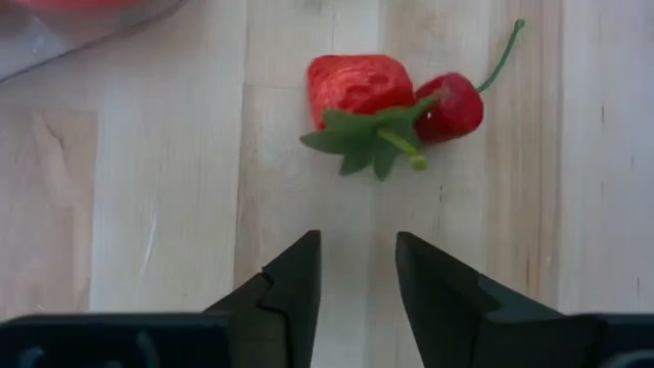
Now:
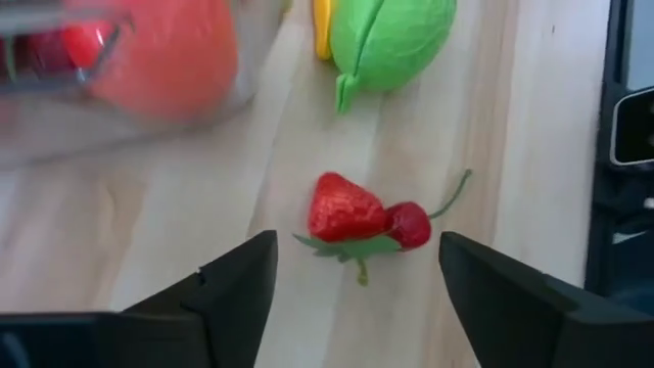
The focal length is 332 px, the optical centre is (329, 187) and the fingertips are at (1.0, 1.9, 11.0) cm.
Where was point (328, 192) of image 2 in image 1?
[329, 75]
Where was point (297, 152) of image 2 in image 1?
[278, 39]
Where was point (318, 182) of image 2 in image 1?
[312, 68]
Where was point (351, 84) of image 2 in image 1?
out of view
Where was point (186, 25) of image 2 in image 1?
out of view
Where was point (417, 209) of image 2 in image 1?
[461, 81]
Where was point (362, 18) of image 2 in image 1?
out of view
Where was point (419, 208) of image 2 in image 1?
[463, 79]
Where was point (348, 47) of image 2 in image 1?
out of view
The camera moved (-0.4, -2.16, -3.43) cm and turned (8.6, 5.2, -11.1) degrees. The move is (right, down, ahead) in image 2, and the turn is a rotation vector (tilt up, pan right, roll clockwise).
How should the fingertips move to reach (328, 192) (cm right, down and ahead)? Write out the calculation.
Match in image 1: (329, 75)
Lens distortion: small
Without the rotation = (329, 75) rotated by (-8.6, -5.2, 11.1) degrees = (316, 127)
Shift in y = 127 - 192 = -65 px
Pixels from centre = 127 - 187 = -60 px
Depth = (focal length * move down - pixels from centre * move ahead) / shift = (332 * (-2.16) - (-60) * (-3.43)) / (-65) = (-717.12 - 205.8) / (-65) = -922.92 / (-65) = 14.2 cm
Right of the camera = (x - centre x) * depth / focal length = (328 - 329) * 14.2 / 332 = 0.0 cm
Down from the camera = (y - centre y) * depth / focal length = (192 - 187) * 14.2 / 332 = 0.2 cm
From the fingertips = (right, down, depth) - fingertips = (0.0, 0.2, 14.2) - (1.0, 1.9, 11.0) = (-1.0, -1.7, 3.2) cm
Between the fingers? no
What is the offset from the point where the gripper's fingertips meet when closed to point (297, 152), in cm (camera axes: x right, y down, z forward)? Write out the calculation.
Match in image 1: (278, 39)
Lens distortion: small
Without the rotation = (278, 39) rotated by (-8.6, -5.2, 11.1) degrees = (274, 84)
Shift in y = 84 - 152 = -68 px
Pixels from centre = 84 - 187 = -103 px
Depth = (focal length * move down - pixels from centre * move ahead) / shift = (332 * (-2.16) - (-103) * (-3.43)) / (-68) = (-717.12 - 353.29) / (-68) = -1070.41 / (-68) = 15.7 cm
Right of the camera = (x - centre x) * depth / focal length = (297 - 329) * 15.7 / 332 = -1.5 cm
Down from the camera = (y - centre y) * depth / focal length = (152 - 187) * 15.7 / 332 = -1.7 cm
From the fingertips = (right, down, depth) - fingertips = (-1.5, -1.7, 15.7) - (1.0, 1.9, 11.0) = (-2.5, -3.6, 4.7) cm
Between the fingers? no
